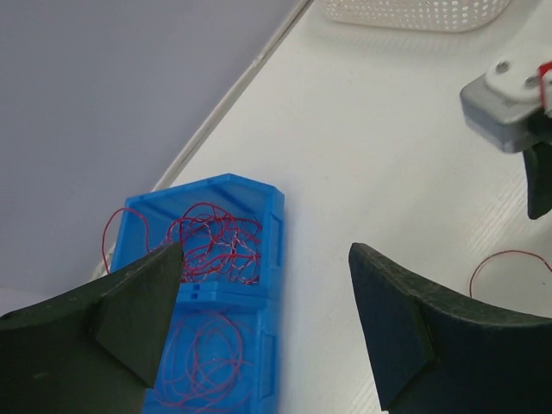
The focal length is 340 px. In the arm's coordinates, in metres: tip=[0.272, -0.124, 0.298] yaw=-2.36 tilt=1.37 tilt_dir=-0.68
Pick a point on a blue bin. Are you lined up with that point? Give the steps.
Blue bin: at (247, 198)
Where the gripper would land if lowered vertically: (401, 324)
Offset right in the image: about -0.171 m
Offset up in the image: about 0.178 m
Image right, in the arm's axes = (cos(yaw), sin(yaw)) = (cos(-2.36), sin(-2.36)) = (-0.710, -0.704)
Image up, in the arm's axes = (-sin(yaw), cos(yaw)) = (0.704, -0.710)
Move = offset right * image right + offset up * image up = -0.171 * (-0.710, -0.704) + 0.178 * (0.704, -0.710) = (0.247, -0.006) m
Goal = tip + move = (0.272, -0.124) + (0.247, -0.006) = (0.519, -0.130) m
Distance to move = sqrt(0.247^2 + (-0.006)^2) = 0.247 m
Lined up (within 0.02 m)? 0.247 >= 0.02, so no
